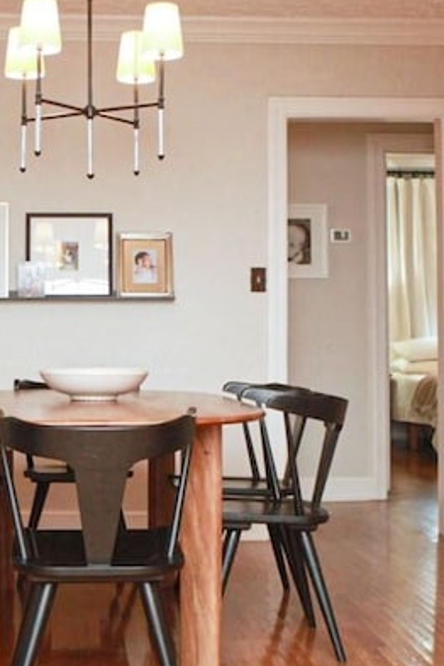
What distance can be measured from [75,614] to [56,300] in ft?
6.05

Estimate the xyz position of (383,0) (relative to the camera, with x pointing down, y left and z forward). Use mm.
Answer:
(-1493, -717, 4874)

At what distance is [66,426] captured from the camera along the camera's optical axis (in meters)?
2.48

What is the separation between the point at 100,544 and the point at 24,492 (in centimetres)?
247

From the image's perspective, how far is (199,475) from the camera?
2970 millimetres

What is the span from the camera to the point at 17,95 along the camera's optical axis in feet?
16.3

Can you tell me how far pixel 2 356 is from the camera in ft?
16.4

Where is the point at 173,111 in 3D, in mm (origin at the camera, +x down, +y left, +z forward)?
(-1073, 240, 5123)

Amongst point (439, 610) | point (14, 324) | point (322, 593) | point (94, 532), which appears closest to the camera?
point (94, 532)

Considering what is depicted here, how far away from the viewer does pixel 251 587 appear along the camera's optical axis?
161 inches

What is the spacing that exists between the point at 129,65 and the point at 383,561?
236 centimetres

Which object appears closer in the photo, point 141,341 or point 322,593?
point 322,593

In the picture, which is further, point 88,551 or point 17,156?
point 17,156

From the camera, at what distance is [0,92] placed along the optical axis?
499cm

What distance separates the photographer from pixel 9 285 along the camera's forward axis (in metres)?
4.98

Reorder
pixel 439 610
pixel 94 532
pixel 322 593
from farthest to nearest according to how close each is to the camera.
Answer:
1. pixel 439 610
2. pixel 322 593
3. pixel 94 532

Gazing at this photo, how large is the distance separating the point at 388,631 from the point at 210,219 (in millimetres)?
2320

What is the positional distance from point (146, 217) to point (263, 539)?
5.39ft

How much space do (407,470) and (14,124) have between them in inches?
169

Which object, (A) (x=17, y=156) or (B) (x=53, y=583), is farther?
(A) (x=17, y=156)

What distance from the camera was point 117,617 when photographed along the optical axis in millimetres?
3519

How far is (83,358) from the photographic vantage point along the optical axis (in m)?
5.03

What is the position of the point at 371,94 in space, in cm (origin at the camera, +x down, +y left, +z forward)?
(-116, -72, 524)
